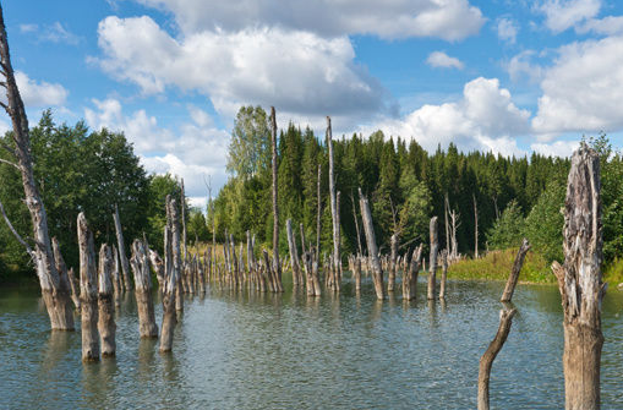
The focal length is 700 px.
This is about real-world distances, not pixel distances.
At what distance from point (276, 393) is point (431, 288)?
19018 millimetres

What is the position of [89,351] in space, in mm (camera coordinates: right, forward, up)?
(-4997, 16294, -3348)

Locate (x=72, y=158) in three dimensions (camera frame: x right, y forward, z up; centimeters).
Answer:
(-1768, 5453, 339)

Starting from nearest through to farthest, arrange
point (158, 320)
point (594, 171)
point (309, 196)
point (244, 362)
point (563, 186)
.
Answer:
point (594, 171)
point (244, 362)
point (158, 320)
point (563, 186)
point (309, 196)

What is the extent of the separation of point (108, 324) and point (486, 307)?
15.8 meters

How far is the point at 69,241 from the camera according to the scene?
2109 inches

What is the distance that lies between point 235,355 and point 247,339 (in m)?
2.93

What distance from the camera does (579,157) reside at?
8.36m

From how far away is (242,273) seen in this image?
50.8 metres

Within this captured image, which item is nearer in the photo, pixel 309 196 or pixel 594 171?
pixel 594 171

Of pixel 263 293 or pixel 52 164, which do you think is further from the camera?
pixel 52 164

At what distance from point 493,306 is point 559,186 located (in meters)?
15.1

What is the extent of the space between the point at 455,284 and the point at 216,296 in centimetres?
1508

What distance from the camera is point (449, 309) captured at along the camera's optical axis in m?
27.3

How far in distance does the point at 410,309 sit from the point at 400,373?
14.2 meters

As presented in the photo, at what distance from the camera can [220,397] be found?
41.5ft

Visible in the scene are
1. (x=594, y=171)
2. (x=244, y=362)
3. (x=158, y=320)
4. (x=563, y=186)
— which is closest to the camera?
(x=594, y=171)

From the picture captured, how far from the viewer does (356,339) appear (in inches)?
760

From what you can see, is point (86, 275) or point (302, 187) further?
point (302, 187)

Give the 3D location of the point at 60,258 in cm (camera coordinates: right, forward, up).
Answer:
(-696, 2027, -153)

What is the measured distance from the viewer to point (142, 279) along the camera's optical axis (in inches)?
791

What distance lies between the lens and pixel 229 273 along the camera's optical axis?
49.7 m

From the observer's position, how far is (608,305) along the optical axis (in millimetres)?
26021
